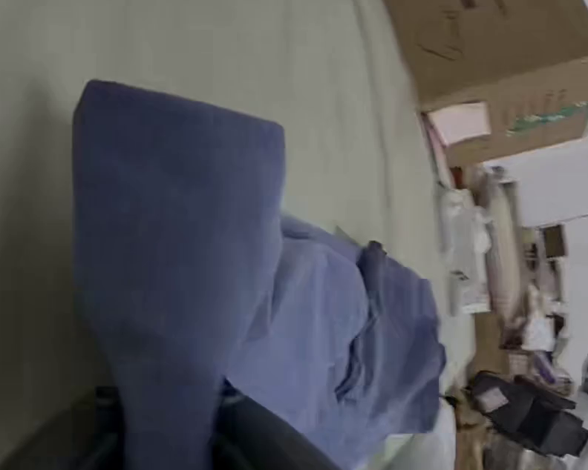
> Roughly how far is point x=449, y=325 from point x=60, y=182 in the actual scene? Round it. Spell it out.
eighty-three centimetres
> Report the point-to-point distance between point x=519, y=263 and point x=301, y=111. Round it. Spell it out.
one hundred fifty-two centimetres
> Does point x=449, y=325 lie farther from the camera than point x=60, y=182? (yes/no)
yes
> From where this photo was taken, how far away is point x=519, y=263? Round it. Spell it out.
one hundred fifty-four centimetres
